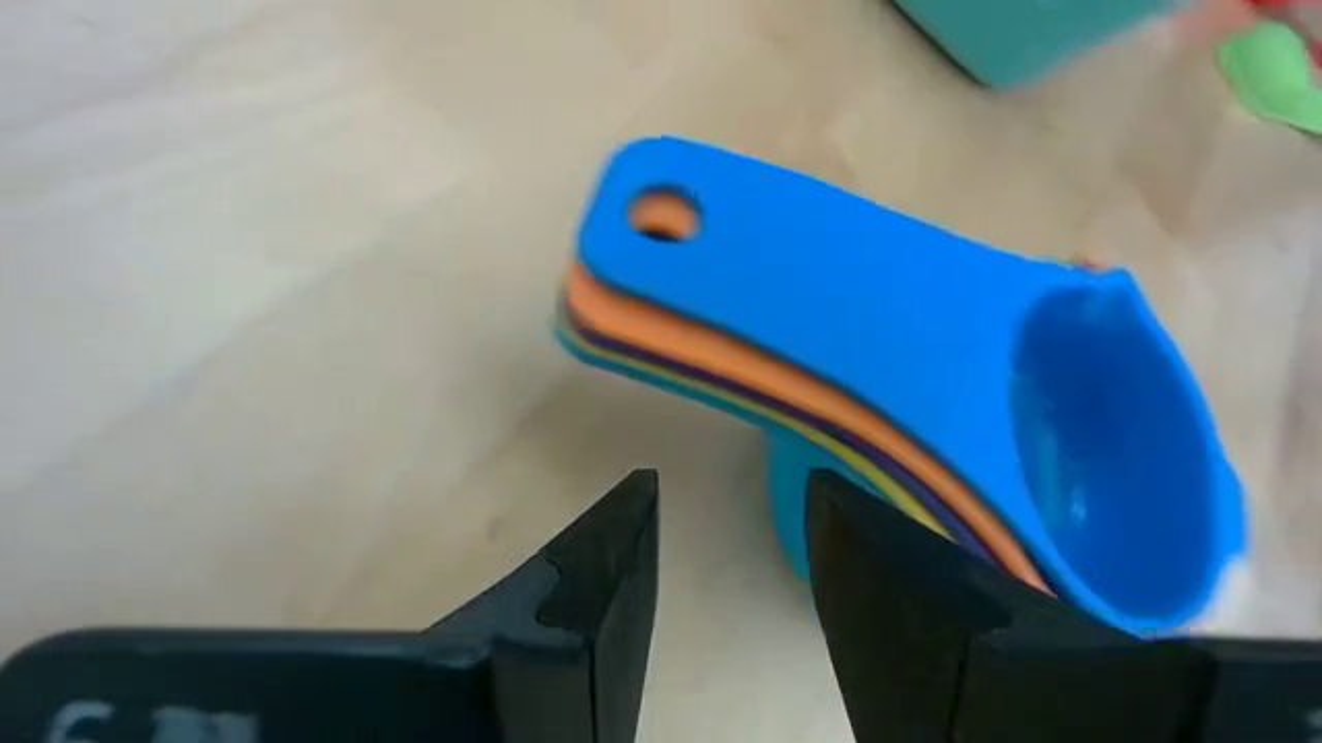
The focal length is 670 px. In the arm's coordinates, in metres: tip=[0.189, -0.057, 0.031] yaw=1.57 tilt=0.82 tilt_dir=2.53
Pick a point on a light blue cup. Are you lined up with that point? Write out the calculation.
Light blue cup: pixel (932, 393)
Where the gripper would land if it went straight down: (612, 515)
Gap right in the image ≈ 0.022 m
Gap up in the image ≈ 0.015 m
Image right, in the arm's axes = (cos(yaw), sin(yaw)) = (cos(1.57), sin(1.57)) = (0.001, 1.000)
Image up, in the arm's axes = (-sin(yaw), cos(yaw)) = (-1.000, 0.001)
Move = gap right × image right + gap up × image up = 0.022 × (0.001, 1.000) + 0.015 × (-1.000, 0.001) = (-0.015, 0.022) m
Target = tip + move = (0.189, -0.057) + (-0.015, 0.022) = (0.174, -0.035) m
Length of the move = √((-0.015)² + 0.022²) = 0.027 m
Lined up (within 0.02 m)? 0.027 ≥ 0.02, so no
